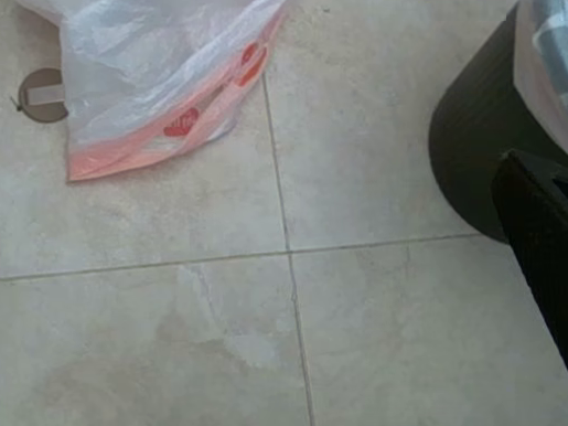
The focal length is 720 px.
Q1. Tell me the distance from the viewpoint to the spot at pixel 168,10.
a: 4 inches
b: 25 inches
c: 14 inches
d: 8 inches
A1. b

Q2. Estimate how far from the lens the spot at pixel 281,267 is.
a: 13 inches
b: 27 inches
A2. b

Q3. The spot at pixel 325,34 is how far from the spot at pixel 168,10?
a: 4 inches
b: 8 inches
c: 3 inches
A3. b

Q4. At what distance from the camera does the spot at pixel 351,185 appear?
a: 15 inches
b: 29 inches
A4. b

Q5. Distance, the spot at pixel 351,185 to the spot at pixel 268,41?
a: 2 inches
b: 4 inches
c: 6 inches
d: 1 inch
A5. c

Q6. Which one is farther, camera-wise: the spot at pixel 164,372 or the spot at pixel 325,34?
a: the spot at pixel 164,372
b: the spot at pixel 325,34
A6. b

